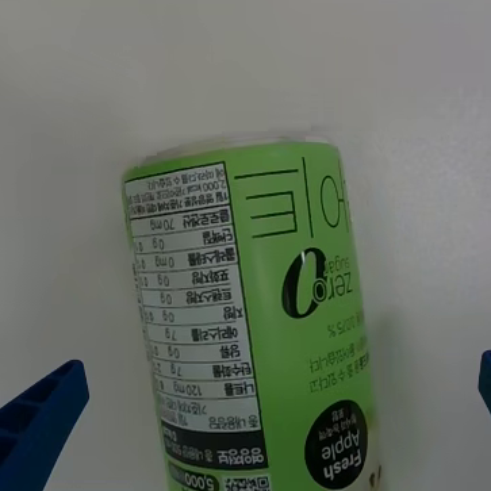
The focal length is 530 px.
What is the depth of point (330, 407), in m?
0.131
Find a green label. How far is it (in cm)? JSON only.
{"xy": [249, 300], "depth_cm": 12.5}
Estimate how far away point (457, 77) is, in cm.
18.2
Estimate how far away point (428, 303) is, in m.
0.182
